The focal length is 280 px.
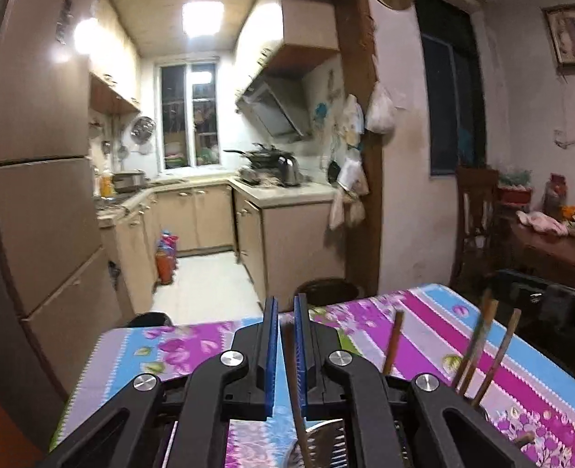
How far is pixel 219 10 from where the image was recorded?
5.979ft

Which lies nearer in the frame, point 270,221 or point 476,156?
point 270,221

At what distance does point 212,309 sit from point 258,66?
5.857ft

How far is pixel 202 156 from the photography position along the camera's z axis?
10.556 feet

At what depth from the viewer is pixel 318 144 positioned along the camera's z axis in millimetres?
2015

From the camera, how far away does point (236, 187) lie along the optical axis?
2.261 m

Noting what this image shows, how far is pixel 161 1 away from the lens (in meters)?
1.458

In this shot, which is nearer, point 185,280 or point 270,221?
point 270,221

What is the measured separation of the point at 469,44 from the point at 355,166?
5.098ft

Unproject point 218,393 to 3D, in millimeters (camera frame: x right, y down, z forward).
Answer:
(-18, 43, 66)

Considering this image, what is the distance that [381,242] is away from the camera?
145.9 centimetres

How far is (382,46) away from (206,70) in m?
2.510

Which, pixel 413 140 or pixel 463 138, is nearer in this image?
pixel 413 140

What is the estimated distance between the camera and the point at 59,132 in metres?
0.607

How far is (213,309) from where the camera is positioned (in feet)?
6.336

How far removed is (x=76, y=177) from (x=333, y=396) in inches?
39.79

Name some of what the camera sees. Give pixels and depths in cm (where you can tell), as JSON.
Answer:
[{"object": "chopstick", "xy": [295, 404]}, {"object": "metal holder", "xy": [322, 463]}, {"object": "floral counter", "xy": [424, 329], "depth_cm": 46.5}]

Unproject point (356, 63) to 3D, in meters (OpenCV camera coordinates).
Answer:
(0.374, -0.911, 1.296)
